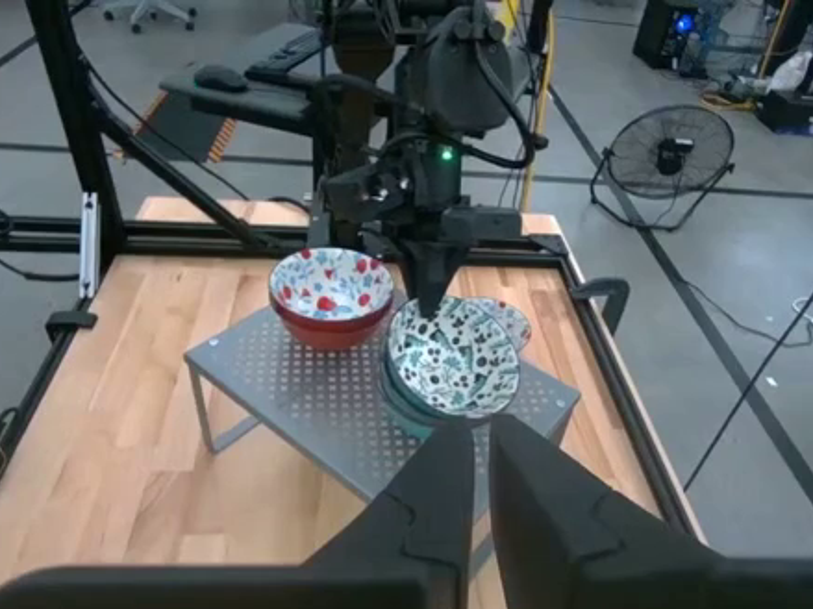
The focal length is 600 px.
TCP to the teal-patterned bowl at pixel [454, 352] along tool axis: 372 millimeters
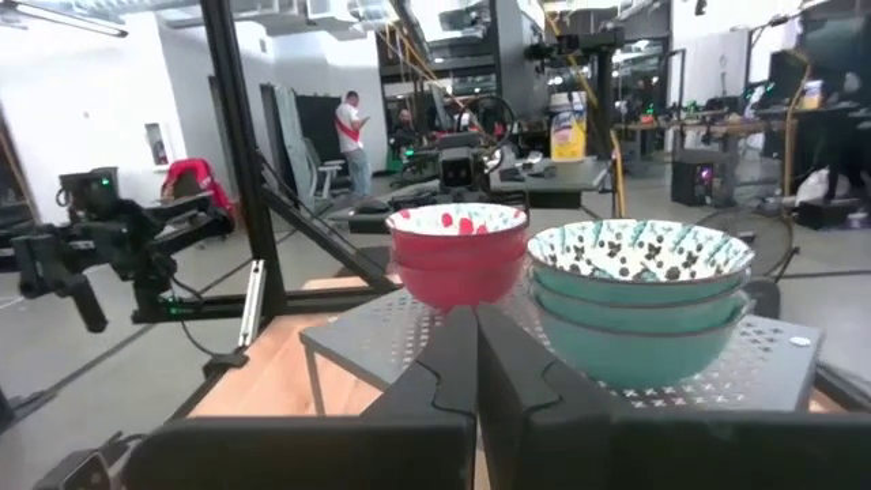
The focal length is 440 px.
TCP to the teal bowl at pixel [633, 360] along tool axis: 89 millimeters
